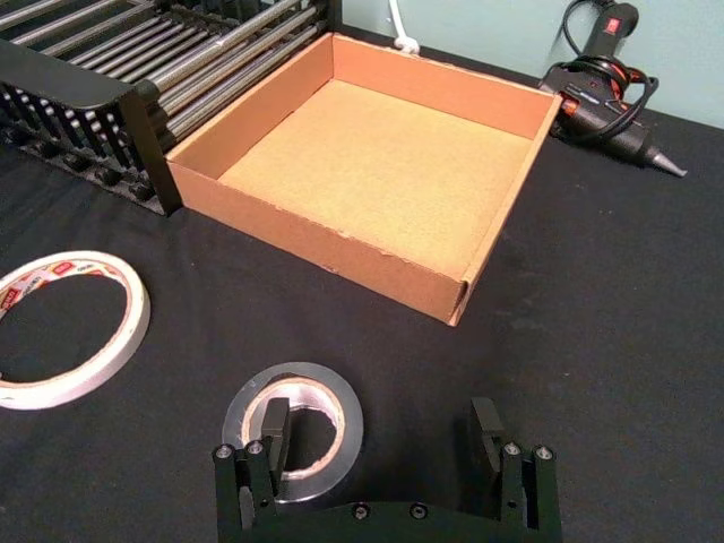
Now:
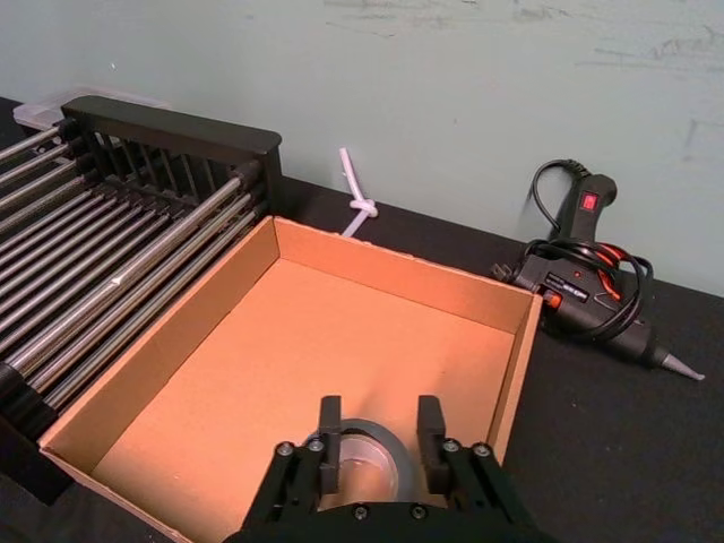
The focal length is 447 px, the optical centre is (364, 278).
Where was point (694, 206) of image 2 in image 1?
[705, 35]
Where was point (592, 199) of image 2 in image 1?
[615, 23]
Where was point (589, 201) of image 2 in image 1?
[613, 25]
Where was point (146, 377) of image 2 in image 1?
[234, 138]
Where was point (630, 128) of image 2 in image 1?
out of view
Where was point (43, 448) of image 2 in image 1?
[170, 160]
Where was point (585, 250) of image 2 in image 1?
[603, 63]
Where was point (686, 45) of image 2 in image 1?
out of view
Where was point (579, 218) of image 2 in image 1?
[601, 39]
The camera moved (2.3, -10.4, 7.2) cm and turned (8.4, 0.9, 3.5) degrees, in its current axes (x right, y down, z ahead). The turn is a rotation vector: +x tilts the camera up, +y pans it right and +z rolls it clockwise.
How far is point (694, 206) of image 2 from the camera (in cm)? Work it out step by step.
Same point in image 1: (705, 35)
Lens distortion: small
With the camera's turn undone = (705, 35) rotated by (-8.4, -0.9, -3.5) degrees = (660, 98)
Disparity in y = 98 - 206 = -108 px
Pixels from centre = 98 - 278 = -180 px
Depth = (focal length × move down - pixels from centre × move ahead) / disparity = (447 × (-10.4) - (-180) × 7.2) / (-108) = (-4648.8 - (-1296)) / (-108) = -3352.8 / (-108) = 31.0 cm
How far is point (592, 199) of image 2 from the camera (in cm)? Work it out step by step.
Same point in image 1: (615, 23)
Lens distortion: small
With the camera's turn undone = (615, 23) rotated by (-8.4, -0.9, -3.5) degrees = (576, 92)
Disparity in y = 92 - 199 = -107 px
Pixels from centre = 92 - 278 = -186 px
Depth = (focal length × move down - pixels from centre × move ahead) / disparity = (447 × (-10.4) - (-186) × 7.2) / (-107) = (-4648.8 - (-1339.2)) / (-107) = -3309.6 / (-107) = 30.9 cm
